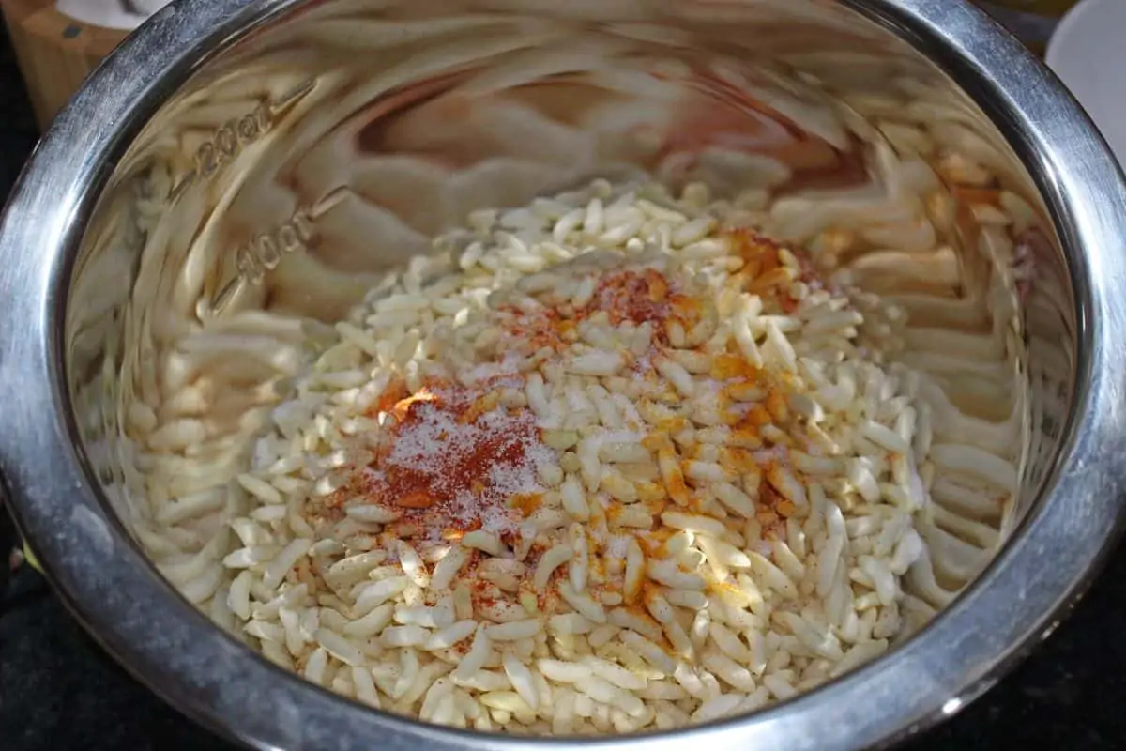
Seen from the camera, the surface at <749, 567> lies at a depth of 15.6 in.
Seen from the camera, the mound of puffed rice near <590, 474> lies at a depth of 15.9 in.
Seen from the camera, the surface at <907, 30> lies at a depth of 15.1 in.
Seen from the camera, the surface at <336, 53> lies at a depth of 16.2 in.
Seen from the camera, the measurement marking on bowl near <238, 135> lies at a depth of 15.9 in.
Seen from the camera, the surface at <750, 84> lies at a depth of 16.9 in.
